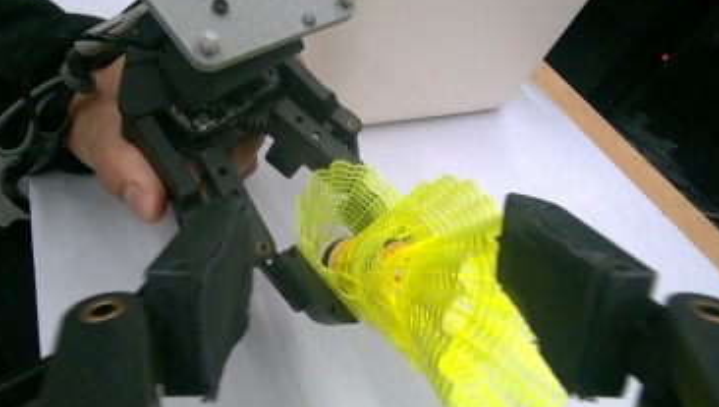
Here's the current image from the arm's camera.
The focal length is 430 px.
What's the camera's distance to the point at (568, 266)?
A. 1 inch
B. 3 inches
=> B
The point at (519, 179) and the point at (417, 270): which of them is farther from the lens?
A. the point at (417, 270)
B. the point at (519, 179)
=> B
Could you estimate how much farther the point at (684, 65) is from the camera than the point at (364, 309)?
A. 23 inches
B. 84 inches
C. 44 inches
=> C
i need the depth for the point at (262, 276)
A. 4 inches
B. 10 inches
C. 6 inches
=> B
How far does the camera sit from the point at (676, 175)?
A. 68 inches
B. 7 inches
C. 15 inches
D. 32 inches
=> A
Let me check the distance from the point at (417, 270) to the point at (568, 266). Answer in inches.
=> 3 inches
